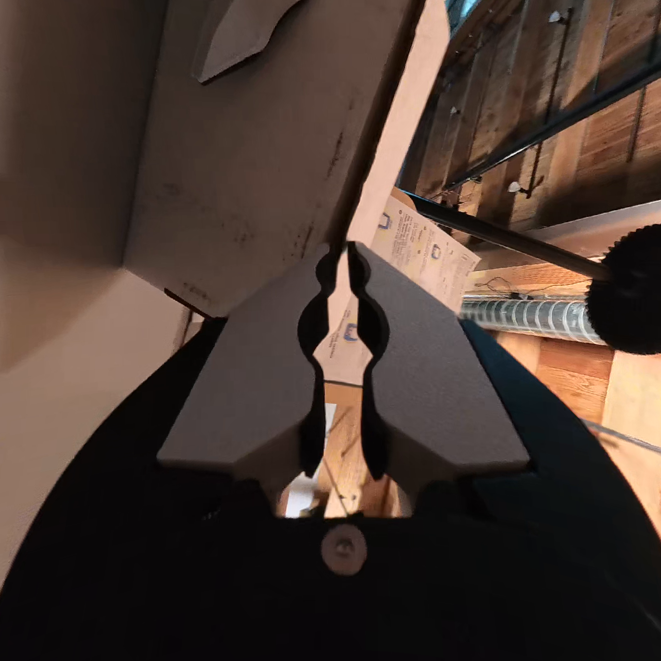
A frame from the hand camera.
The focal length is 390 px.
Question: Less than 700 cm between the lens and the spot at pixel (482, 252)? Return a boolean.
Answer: true

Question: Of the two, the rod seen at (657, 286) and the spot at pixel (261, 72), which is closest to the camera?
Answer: the spot at pixel (261, 72)

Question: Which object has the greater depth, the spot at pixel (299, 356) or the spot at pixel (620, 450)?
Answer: the spot at pixel (620, 450)

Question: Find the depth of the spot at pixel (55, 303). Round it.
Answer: roughly 15 cm

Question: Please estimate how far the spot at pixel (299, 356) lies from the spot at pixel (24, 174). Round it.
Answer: roughly 9 cm

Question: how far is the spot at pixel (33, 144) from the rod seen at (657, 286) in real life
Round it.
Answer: roughly 142 cm

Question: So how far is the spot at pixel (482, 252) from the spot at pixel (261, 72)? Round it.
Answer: roughly 407 cm

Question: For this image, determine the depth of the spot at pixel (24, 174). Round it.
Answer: roughly 10 cm

